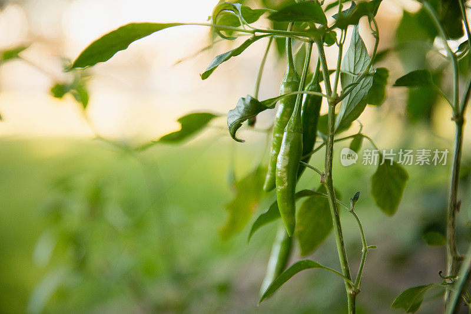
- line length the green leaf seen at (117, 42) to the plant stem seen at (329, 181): 16.4 centimetres
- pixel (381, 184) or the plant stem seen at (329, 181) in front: the plant stem seen at (329, 181)
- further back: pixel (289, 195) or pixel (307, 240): pixel (307, 240)
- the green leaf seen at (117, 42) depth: 32.5 centimetres
